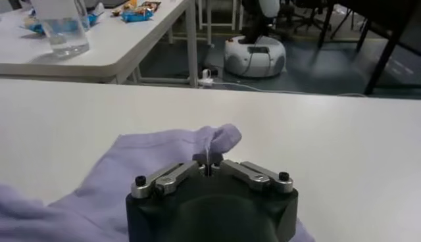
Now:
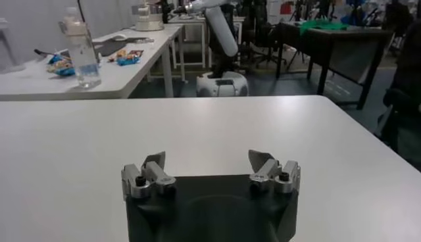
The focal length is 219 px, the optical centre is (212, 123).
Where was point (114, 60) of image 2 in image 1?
[119, 14]
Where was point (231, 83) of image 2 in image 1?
[266, 51]
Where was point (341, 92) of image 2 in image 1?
[401, 70]
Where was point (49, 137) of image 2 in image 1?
out of view
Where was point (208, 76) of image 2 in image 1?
[239, 41]
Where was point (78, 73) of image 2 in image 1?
[49, 35]
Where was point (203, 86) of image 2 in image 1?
[232, 53]
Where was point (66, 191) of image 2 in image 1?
out of view
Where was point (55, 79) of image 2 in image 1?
[28, 38]
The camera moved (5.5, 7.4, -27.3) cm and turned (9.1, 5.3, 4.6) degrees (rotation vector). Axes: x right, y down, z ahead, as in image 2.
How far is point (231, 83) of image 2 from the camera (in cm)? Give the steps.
Same point in image 1: (266, 51)
Lens distortion: small
Corrected for the turn = (266, 51) rotated by (-9.1, -5.3, -4.6) degrees = (239, 86)
Shift in x = 239 − 231 = 8 px, too small to triangulate
Depth by eye ≈ 229.4 cm
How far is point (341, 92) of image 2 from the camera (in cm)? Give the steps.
Same point in image 1: (401, 70)
Lens distortion: small
Corrected for the turn = (401, 70) rotated by (-9.1, -5.3, -4.6) degrees = (361, 95)
Shift in x = 361 − 341 = 20 px
Pixels from centre = 361 − 212 = 149 px
Depth = (focal length × move right − pixels from centre × move ahead) ÷ shift = (219 × 5.5 − 149 × (-27.3)) ÷ 20 = (1204.5 − (-4067.7)) ÷ 20 = 5272.2 ÷ 20 = 263.6 cm
